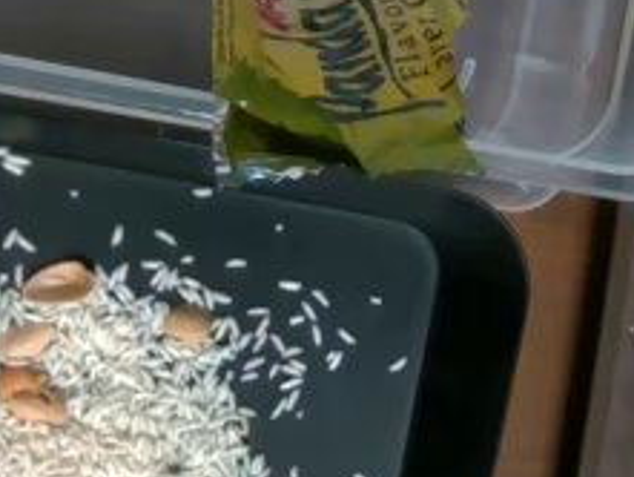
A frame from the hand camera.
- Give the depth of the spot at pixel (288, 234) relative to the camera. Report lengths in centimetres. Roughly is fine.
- approximately 27 cm
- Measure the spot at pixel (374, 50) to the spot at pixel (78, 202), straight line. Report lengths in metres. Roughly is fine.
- approximately 0.12 m
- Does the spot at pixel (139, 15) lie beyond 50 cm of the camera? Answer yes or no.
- no
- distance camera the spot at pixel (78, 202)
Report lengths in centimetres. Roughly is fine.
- approximately 26 cm
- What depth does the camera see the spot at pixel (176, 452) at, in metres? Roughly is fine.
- approximately 0.27 m
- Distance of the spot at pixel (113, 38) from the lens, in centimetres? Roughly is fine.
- approximately 26 cm
